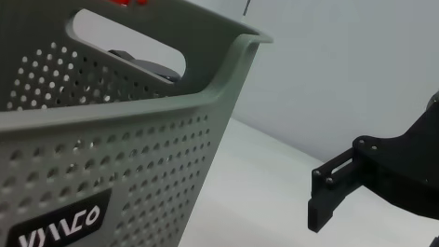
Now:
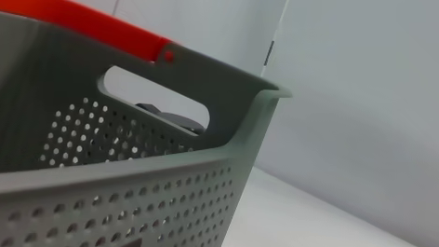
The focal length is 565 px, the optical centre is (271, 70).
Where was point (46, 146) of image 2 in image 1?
[13, 93]
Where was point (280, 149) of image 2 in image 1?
[259, 100]
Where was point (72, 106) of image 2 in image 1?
[39, 52]
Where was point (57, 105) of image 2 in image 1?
[23, 50]
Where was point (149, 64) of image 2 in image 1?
[120, 8]
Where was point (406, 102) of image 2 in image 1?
[387, 54]
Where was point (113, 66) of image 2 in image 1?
[83, 9]
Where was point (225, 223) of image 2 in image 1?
[202, 173]
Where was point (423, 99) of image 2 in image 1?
[404, 50]
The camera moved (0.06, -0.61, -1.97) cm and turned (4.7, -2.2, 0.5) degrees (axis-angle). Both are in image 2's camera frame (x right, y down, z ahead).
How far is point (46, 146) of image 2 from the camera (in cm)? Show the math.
Match in image 1: (13, 93)
Lens distortion: small
Without the rotation = (13, 93) rotated by (-4.7, 2.2, -0.5) degrees = (38, 141)
Disparity in x = 38 − 46 = -8 px, too small to triangulate
Estimated depth ≈ 48.3 cm
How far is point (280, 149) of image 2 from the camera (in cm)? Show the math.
Match in image 1: (259, 100)
Lens distortion: small
Without the rotation = (259, 100) rotated by (-4.7, 2.2, -0.5) degrees = (281, 147)
Disparity in y = 147 − 149 = -2 px, too small to triangulate
Estimated depth ≈ 89.8 cm
